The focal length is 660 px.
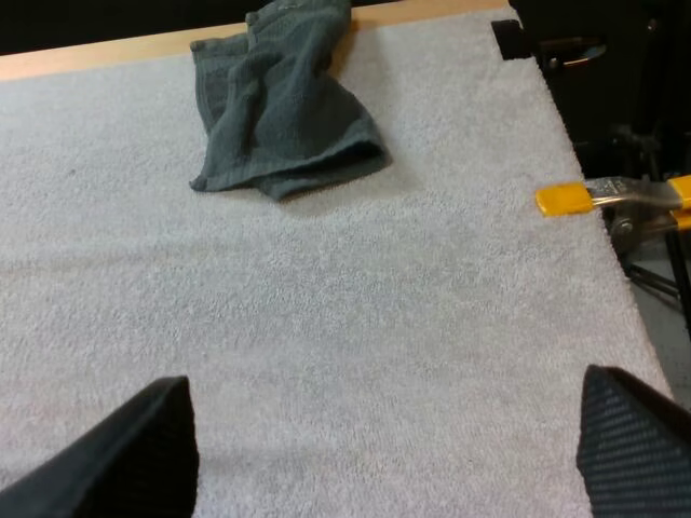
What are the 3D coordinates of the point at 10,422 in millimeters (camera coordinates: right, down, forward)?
(-199, 89, 384)

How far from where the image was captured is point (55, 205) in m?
0.523

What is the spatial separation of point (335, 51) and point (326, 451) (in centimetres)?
40.9

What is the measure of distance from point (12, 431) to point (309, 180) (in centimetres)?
25.2

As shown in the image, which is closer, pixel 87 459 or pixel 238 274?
pixel 87 459

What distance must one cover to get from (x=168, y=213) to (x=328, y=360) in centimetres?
19.3

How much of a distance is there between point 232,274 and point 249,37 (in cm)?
28.6

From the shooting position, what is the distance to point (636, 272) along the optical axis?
123.9 centimetres

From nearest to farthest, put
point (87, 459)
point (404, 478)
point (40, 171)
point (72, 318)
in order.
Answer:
1. point (87, 459)
2. point (404, 478)
3. point (72, 318)
4. point (40, 171)

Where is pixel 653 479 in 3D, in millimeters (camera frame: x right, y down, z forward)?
(40, 28, 89)

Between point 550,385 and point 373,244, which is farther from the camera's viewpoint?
point 373,244

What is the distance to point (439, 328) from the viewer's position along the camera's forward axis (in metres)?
0.398

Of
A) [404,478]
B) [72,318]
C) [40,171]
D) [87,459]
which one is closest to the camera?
[87,459]

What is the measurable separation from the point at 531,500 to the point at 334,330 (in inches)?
5.88

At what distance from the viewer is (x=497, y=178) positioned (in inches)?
19.16

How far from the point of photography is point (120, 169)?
0.545 metres

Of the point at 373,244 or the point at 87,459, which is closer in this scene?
the point at 87,459

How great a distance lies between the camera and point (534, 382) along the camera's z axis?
1.197 ft

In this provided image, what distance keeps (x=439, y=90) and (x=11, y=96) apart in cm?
41.6

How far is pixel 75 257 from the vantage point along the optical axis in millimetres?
478

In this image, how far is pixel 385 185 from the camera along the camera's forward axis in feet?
1.624

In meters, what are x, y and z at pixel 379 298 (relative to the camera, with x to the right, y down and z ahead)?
(0.017, 0.019, 0.419)

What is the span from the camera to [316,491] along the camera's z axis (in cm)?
33.4
